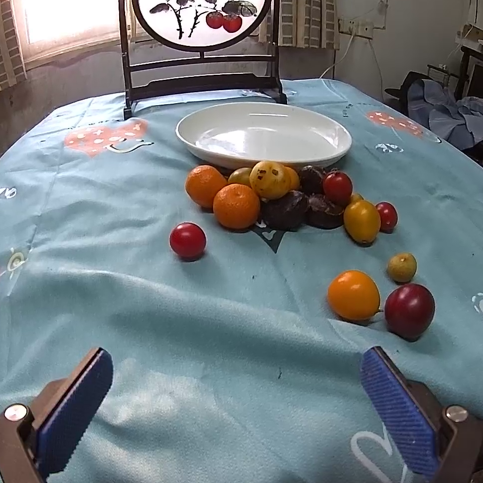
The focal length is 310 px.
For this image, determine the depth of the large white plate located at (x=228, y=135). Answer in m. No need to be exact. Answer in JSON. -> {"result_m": 0.46}
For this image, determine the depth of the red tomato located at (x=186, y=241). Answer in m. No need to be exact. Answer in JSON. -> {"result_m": 0.25}
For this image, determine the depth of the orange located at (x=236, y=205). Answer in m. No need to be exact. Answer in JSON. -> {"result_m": 0.28}
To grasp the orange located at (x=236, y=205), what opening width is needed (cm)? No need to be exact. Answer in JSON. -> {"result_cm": 4}
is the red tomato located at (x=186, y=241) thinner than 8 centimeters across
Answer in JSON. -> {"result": true}
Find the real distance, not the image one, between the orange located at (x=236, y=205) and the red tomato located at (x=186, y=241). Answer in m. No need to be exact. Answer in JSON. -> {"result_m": 0.06}
